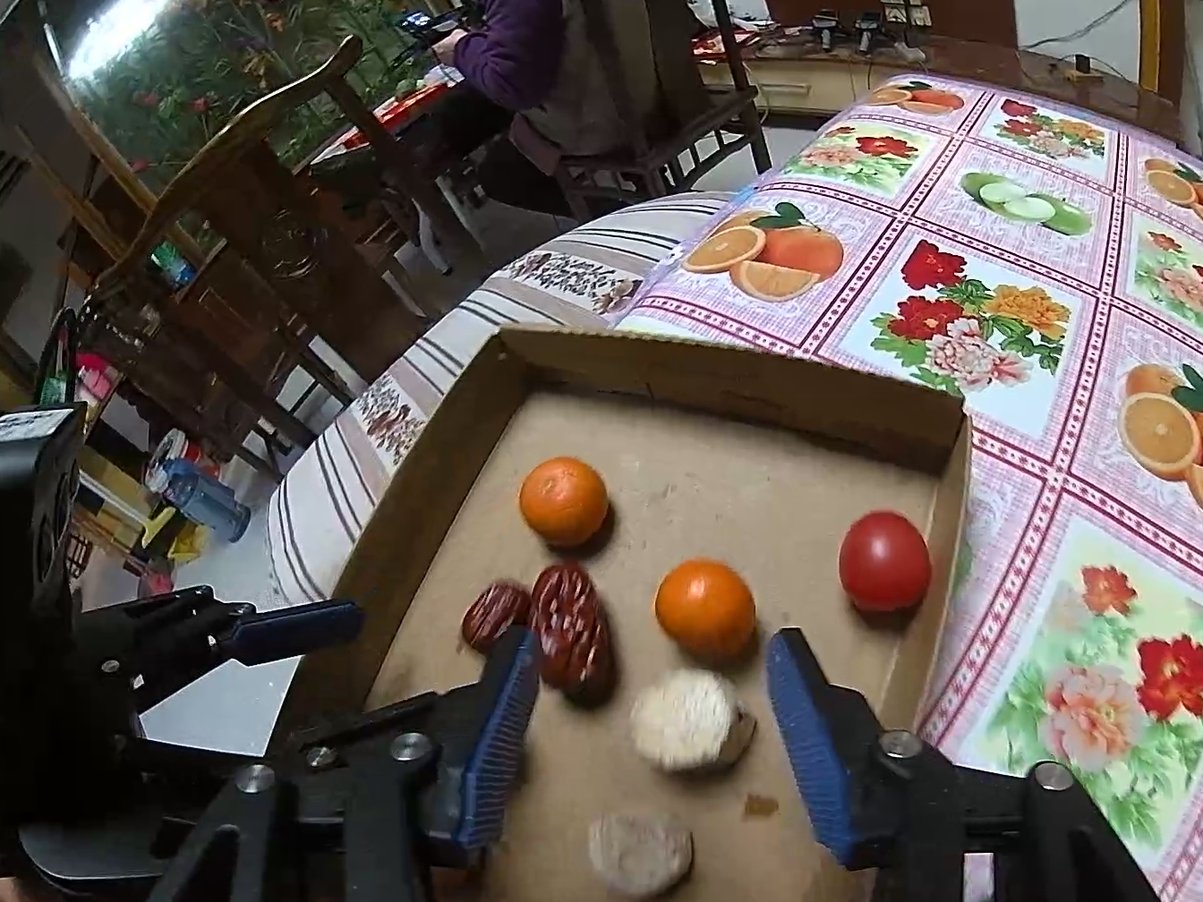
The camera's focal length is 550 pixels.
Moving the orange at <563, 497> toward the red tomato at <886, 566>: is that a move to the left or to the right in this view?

right

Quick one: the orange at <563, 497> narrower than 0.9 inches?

No

